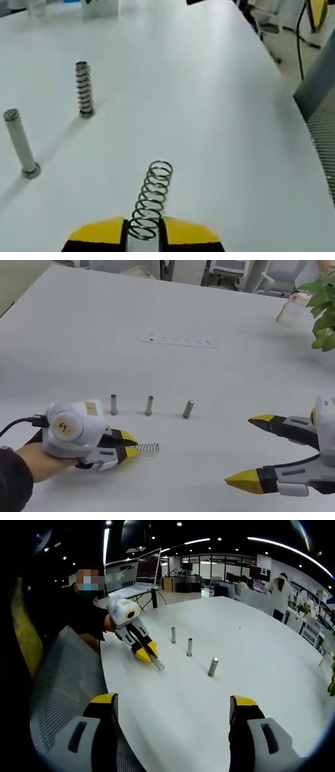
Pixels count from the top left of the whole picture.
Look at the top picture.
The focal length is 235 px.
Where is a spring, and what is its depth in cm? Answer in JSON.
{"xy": [151, 199], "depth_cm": 15.9}
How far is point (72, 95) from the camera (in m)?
0.283
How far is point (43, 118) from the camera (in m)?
0.241
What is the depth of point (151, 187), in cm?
16.9
